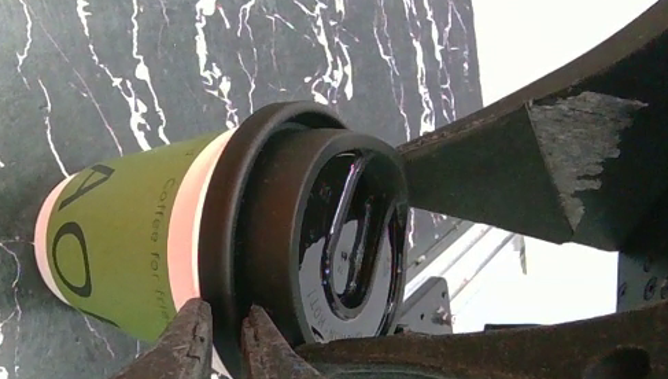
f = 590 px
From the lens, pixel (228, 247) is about 14.2 cm away.
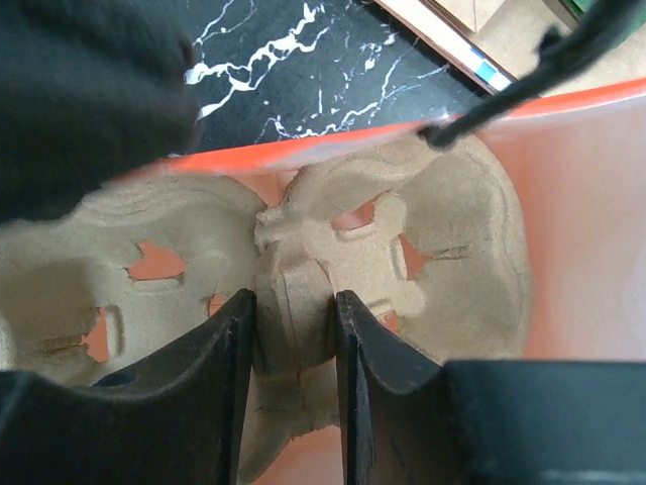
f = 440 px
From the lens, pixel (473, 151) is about 15.3 cm away.
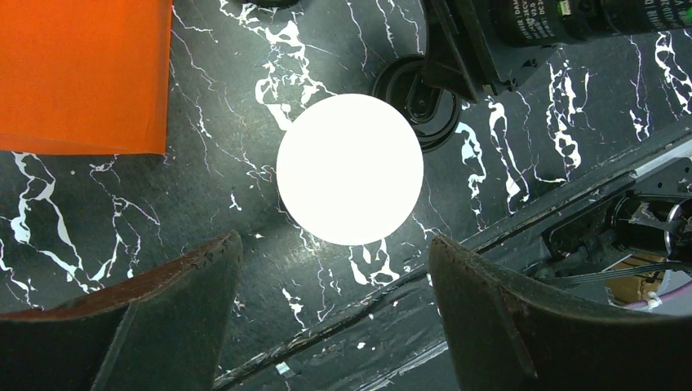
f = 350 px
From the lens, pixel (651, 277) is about 39.7 cm away.
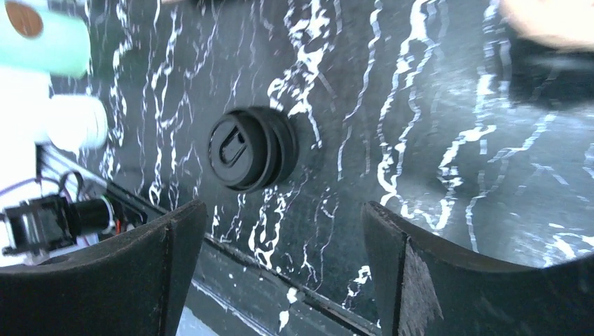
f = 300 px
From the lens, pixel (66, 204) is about 45.2 cm away.
